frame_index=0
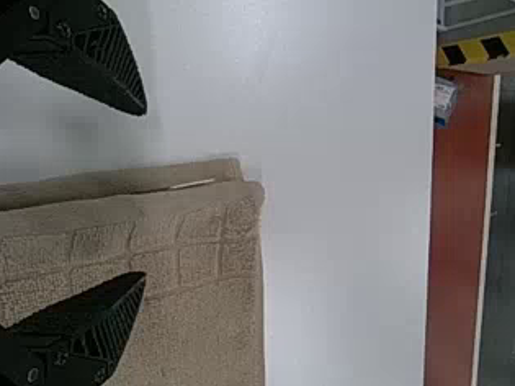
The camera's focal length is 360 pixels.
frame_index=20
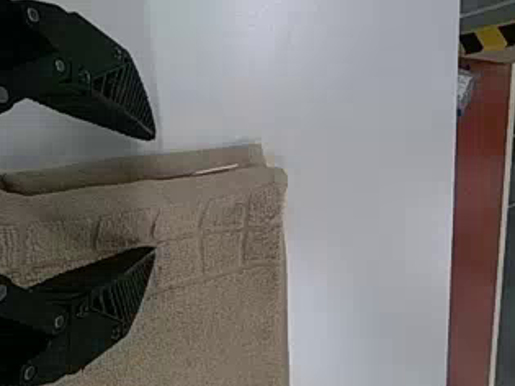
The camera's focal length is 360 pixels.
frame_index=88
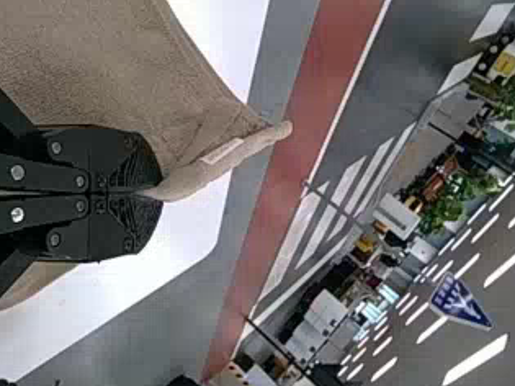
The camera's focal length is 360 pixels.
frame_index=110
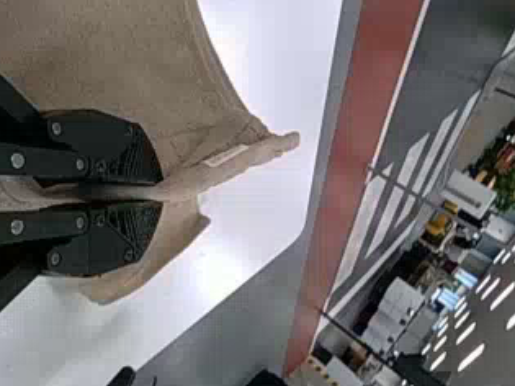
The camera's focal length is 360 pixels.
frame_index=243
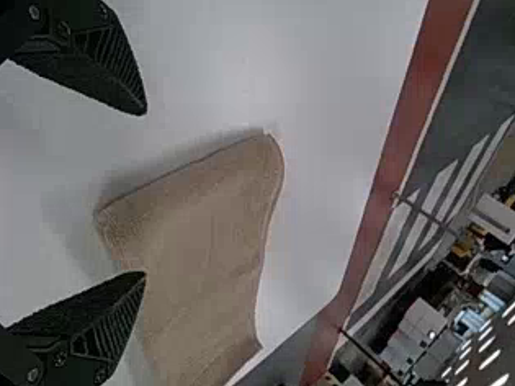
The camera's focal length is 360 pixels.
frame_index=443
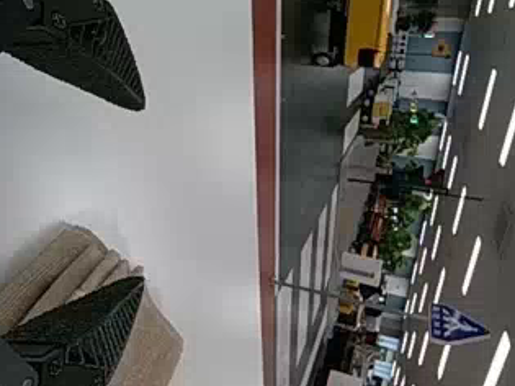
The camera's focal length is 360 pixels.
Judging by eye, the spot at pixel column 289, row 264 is 4.341 metres from the camera.
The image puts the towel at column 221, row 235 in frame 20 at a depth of 0.240 metres.
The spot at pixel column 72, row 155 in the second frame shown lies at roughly 0.189 metres from the camera.
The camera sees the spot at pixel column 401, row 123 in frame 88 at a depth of 5.186 metres.
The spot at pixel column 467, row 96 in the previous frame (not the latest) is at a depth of 3.370 metres.
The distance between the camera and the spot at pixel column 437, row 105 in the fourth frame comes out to 4.097 metres.
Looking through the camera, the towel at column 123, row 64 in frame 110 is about 0.288 metres away.
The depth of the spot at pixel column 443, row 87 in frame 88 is 5.941 metres.
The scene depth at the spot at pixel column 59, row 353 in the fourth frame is 0.433 metres.
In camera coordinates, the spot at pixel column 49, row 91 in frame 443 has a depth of 0.274 metres.
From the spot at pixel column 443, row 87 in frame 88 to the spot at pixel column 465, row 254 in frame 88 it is 5.105 metres.
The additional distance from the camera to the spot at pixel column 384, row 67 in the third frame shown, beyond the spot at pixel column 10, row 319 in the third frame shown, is 2.925 metres.
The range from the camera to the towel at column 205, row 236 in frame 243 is 0.355 metres.
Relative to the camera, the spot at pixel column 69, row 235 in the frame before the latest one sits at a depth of 0.277 metres.
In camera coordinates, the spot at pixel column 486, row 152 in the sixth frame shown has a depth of 6.731 metres.
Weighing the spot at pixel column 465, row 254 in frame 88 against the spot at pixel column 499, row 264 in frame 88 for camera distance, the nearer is the spot at pixel column 499, row 264 in frame 88.
